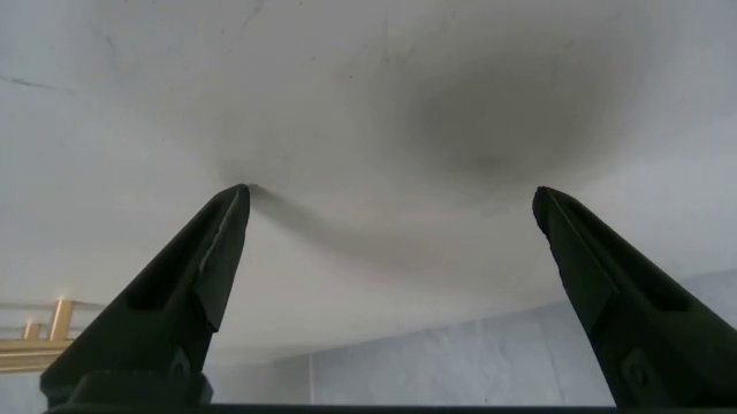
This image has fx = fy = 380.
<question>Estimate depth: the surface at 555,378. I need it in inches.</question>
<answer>20.9</answer>
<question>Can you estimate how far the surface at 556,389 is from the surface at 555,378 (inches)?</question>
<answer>0.5</answer>
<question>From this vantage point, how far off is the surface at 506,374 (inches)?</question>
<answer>22.8</answer>
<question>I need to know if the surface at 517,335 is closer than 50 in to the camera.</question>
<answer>yes</answer>
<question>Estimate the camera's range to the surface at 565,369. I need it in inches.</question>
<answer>20.6</answer>
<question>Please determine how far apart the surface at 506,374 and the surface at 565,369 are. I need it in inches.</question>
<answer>3.5</answer>
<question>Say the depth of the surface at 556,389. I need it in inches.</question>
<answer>20.7</answer>
